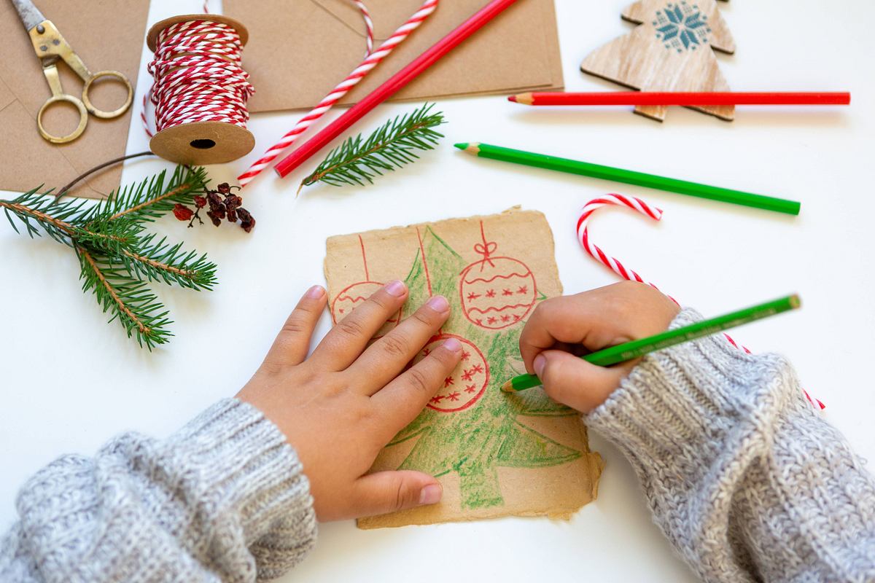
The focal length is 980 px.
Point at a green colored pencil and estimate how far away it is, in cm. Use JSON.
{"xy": [631, 178], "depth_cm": 48.4}
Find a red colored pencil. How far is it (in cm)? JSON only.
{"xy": [681, 99], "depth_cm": 49.3}
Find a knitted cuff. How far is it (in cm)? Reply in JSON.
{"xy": [686, 402], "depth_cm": 41.6}
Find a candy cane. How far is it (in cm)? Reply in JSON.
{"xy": [616, 262], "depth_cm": 47.1}
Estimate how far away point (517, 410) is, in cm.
45.3
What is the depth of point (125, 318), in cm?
45.7
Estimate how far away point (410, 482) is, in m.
0.43
